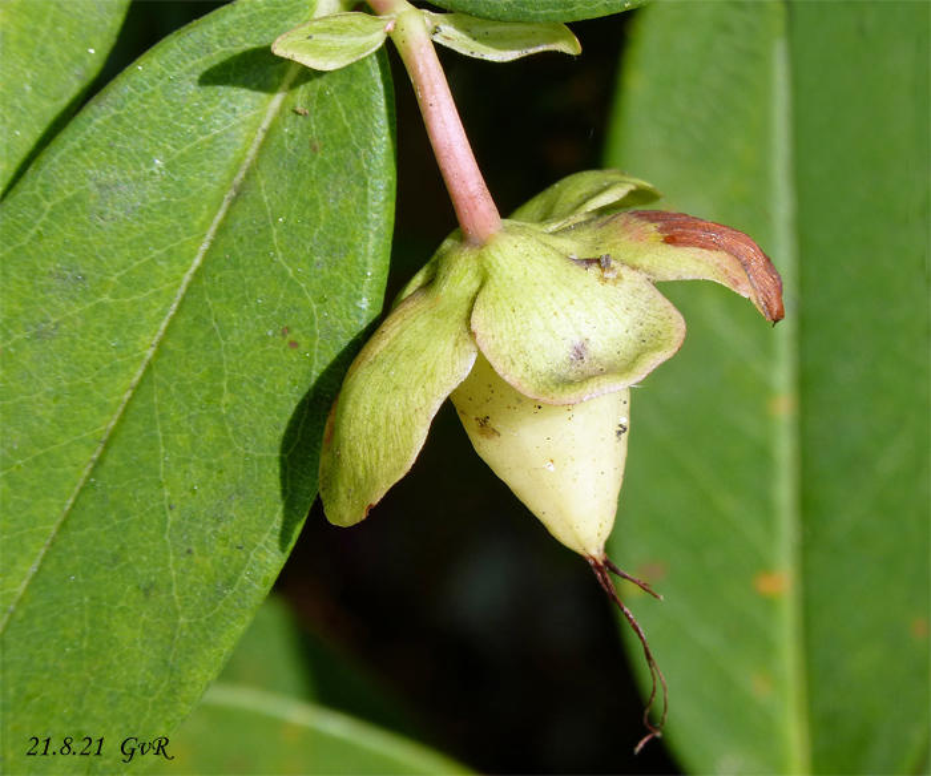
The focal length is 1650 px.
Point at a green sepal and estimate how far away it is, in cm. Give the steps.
Position in the image: (397, 389)
Edge pixels: (330, 520), (468, 251)
Size in the image = sqrt((468 - 330)^2 + (520 - 251)^2) = 302 px
True size: about 1.3 cm
Distance from the camera = focal length * true size / size in the image = 1650 * 1.3 / 302 = 7.1 cm
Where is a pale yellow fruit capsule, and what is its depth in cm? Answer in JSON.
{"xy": [552, 453], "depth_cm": 7.1}
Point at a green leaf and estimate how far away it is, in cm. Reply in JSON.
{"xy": [499, 37], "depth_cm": 7.5}
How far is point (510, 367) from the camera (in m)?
0.07
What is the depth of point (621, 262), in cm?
7.0
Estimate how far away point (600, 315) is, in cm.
6.8
